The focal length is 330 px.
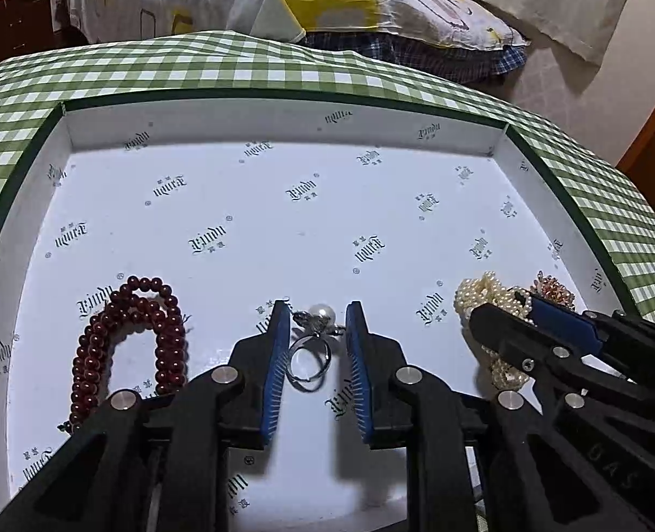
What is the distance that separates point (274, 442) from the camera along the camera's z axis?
0.347 feet

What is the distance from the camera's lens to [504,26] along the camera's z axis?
3.244ft

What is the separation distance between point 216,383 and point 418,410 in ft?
0.164

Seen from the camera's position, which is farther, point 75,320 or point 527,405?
point 75,320

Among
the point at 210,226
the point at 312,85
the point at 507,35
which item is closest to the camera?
the point at 210,226

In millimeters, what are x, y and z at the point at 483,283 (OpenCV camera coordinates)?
(79, 10, 155)

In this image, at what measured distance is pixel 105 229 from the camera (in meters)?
0.135

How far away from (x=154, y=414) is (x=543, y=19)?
1.745m

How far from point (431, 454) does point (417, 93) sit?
0.304m

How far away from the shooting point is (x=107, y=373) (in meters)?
0.101

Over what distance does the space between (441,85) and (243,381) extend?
0.458m

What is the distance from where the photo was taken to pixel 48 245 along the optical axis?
12.0cm

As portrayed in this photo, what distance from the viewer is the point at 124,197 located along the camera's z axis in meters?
0.147

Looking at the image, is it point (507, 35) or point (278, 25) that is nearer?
point (278, 25)

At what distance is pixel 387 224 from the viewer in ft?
0.583

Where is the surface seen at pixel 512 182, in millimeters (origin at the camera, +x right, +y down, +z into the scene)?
(153, -65, 237)

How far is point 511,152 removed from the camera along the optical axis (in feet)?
0.767

